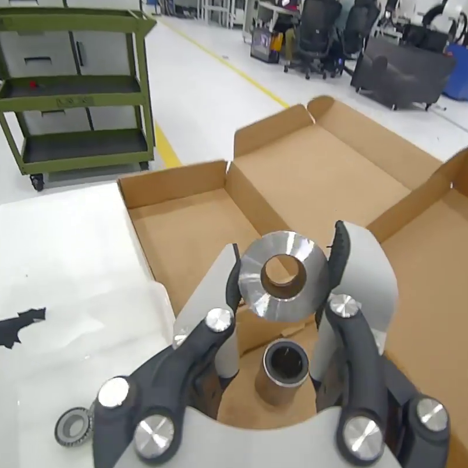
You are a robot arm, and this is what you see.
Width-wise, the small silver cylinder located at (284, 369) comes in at 46 millimeters.
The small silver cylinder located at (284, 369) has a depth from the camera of 301 millimeters.
